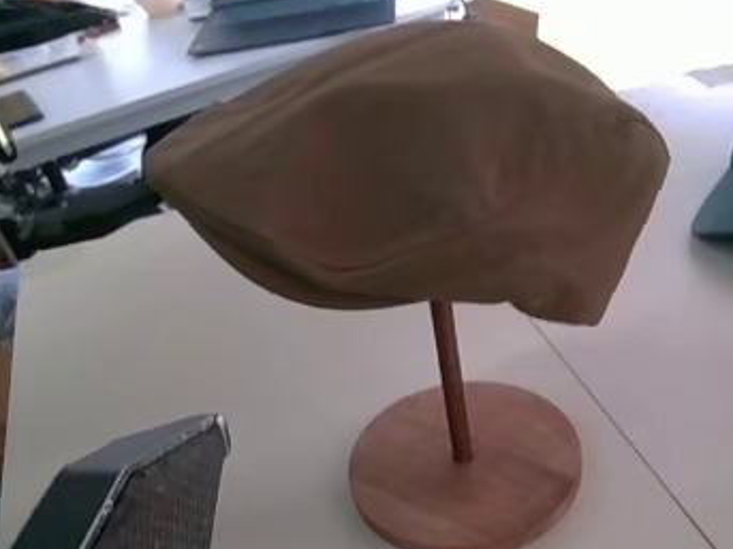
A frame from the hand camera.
Question: To get the soft brown suede-like cap @ <449, 161> to the hat stand @ <464, 471>, which way does it have to go in the frame: down or up?
Answer: Down

Question: With the gripper fingers opening to 3.9 inches, is the soft brown suede-like cap @ <449, 161> too wide to fit between them?
Answer: Yep

